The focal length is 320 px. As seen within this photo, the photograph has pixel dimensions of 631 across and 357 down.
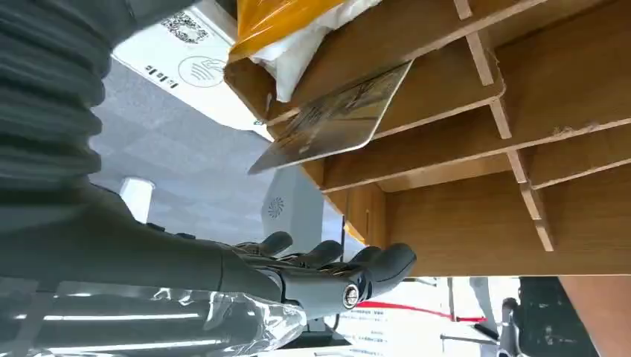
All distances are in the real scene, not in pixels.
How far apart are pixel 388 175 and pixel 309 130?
0.056m

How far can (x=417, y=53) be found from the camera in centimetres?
11.5

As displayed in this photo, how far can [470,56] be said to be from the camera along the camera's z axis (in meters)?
0.127

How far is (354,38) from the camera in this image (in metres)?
0.140

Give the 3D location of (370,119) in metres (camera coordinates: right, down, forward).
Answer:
(0.016, -0.018, 0.097)

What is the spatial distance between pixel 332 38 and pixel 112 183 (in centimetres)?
321.2

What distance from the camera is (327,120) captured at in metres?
0.120

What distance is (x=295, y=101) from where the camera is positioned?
0.496ft

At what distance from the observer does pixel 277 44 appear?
0.455 ft

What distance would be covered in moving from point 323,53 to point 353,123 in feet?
0.213

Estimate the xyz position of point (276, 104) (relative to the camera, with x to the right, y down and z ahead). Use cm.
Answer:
(-2.0, -3.8, 16.2)

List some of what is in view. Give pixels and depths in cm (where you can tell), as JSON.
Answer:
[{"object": "shiny gold card", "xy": [328, 120], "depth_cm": 12.0}, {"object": "box", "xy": [476, 193]}]

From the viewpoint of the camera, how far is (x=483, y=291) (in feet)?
9.935

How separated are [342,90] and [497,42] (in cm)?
7.7

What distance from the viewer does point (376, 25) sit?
13.4cm

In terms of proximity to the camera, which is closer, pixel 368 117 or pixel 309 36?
pixel 368 117
